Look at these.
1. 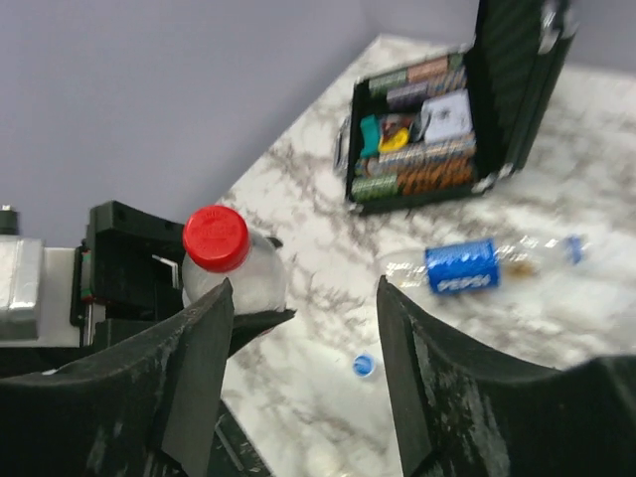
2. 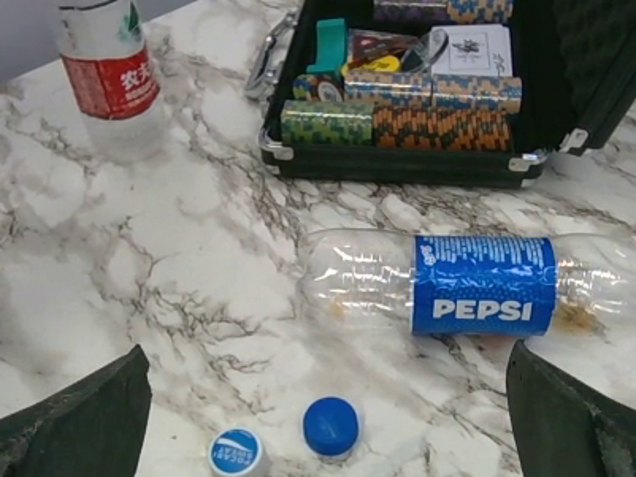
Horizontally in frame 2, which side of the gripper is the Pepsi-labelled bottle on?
Right.

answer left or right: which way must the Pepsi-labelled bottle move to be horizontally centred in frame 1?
Left.

